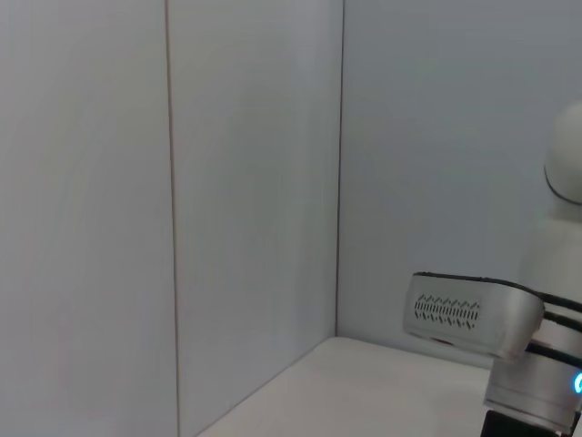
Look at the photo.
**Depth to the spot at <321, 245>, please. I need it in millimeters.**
838

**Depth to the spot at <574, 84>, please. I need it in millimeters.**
682

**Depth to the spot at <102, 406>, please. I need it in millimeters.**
509

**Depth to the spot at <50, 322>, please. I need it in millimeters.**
450

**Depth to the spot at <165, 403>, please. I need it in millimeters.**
581

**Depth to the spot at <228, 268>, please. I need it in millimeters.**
648

